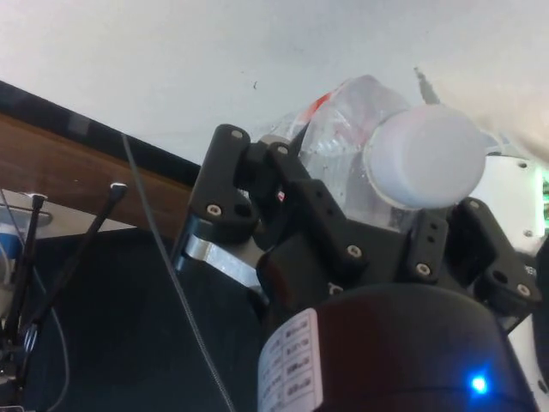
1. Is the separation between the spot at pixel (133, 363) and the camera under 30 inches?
no
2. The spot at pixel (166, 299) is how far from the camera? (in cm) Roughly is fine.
about 146 centimetres
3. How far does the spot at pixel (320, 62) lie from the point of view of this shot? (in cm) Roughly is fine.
about 47 centimetres
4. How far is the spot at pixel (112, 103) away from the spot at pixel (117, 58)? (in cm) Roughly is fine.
about 10 centimetres
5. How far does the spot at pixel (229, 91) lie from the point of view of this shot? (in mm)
about 533 millimetres
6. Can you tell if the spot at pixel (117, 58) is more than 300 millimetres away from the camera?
yes
